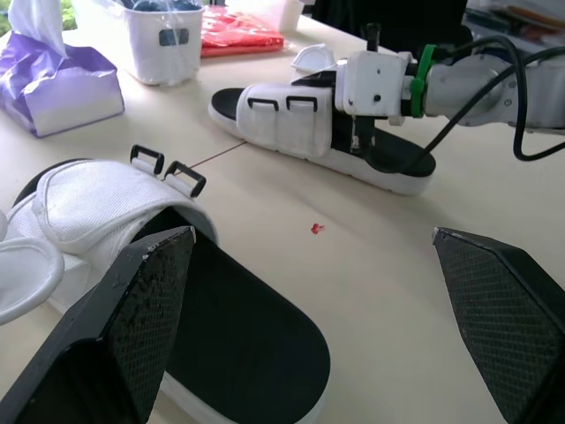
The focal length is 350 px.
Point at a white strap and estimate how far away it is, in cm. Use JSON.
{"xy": [285, 118], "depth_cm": 33.8}
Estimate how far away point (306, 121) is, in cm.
33.3
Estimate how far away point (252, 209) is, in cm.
31.7
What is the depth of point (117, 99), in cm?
37.3
